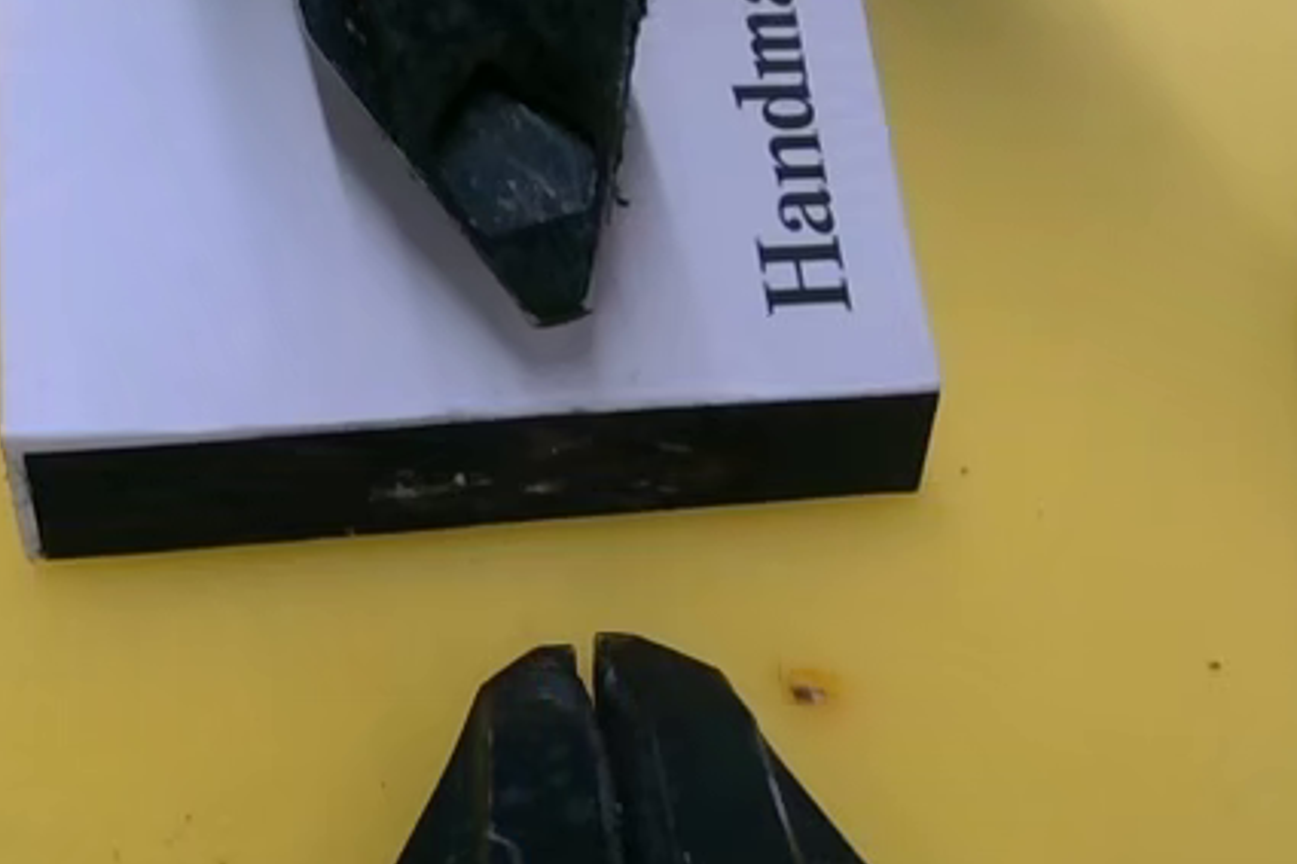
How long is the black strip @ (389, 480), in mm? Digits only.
83
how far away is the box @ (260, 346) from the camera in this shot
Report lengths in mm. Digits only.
103
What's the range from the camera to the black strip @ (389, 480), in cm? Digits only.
10.7
